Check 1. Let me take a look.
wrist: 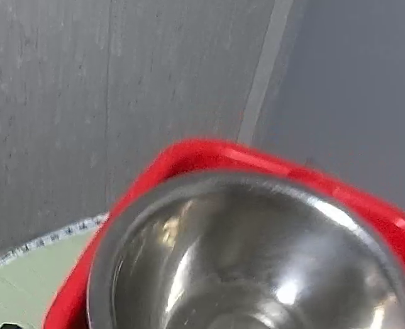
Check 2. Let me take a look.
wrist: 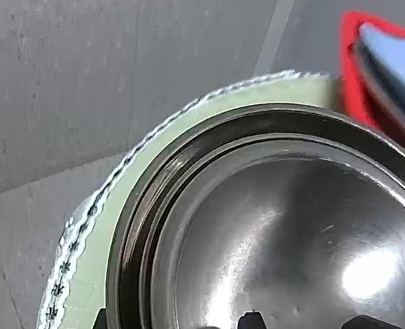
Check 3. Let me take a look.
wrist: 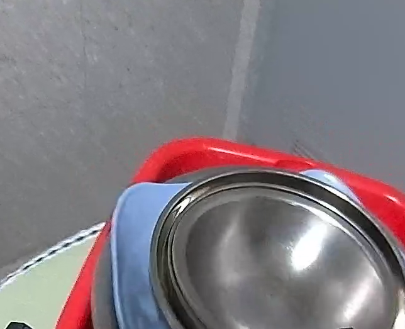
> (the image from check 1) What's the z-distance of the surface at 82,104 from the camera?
0.841 meters
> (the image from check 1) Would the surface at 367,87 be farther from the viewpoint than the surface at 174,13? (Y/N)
Y
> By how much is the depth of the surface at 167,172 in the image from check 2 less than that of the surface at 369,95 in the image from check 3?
1.021 meters
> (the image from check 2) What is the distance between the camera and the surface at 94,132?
1.008 meters
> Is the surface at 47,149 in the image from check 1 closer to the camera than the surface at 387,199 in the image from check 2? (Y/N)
N
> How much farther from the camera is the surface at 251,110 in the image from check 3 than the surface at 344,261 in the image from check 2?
0.858 meters
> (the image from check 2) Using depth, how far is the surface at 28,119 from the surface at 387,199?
0.905 meters
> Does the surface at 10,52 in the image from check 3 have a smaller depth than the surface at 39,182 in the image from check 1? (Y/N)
Y
